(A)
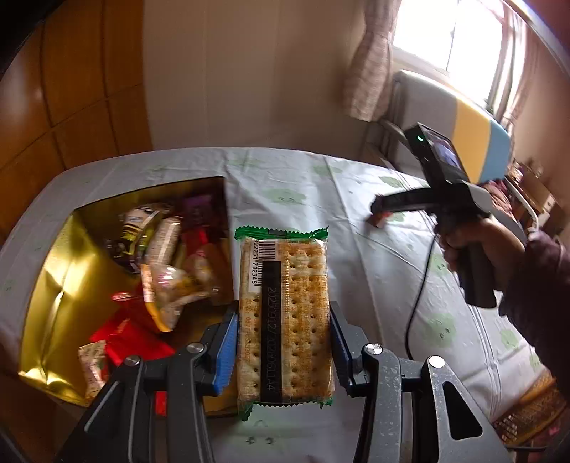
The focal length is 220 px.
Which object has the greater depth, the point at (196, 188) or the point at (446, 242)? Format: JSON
{"result": "point at (196, 188)"}
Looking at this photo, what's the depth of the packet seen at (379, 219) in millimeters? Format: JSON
{"result_mm": 302}
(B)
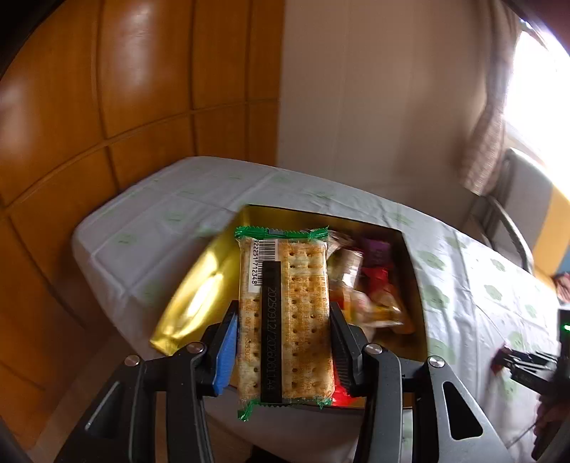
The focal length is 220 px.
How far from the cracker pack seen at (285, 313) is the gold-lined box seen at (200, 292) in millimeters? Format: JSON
{"result_mm": 199}
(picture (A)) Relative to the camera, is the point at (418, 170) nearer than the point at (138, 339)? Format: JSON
{"result": false}
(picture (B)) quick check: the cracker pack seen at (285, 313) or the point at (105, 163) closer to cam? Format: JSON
{"result": "cracker pack seen at (285, 313)"}
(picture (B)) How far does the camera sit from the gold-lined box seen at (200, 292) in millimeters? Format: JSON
{"result_mm": 270}
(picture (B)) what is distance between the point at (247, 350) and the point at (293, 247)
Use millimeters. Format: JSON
{"result_mm": 63}
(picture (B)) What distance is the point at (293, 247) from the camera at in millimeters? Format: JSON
{"result_mm": 126}
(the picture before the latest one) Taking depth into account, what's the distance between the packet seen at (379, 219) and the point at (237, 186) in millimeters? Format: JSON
{"result_mm": 231}
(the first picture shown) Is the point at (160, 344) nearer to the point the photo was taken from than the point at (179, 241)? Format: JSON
{"result": true}
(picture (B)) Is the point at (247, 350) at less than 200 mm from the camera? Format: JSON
{"result": true}
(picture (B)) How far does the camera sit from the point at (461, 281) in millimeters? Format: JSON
{"result_mm": 307}
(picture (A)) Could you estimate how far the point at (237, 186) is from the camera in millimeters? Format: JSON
{"result_mm": 345}
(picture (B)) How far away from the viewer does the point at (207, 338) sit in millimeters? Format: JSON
{"result_mm": 86}
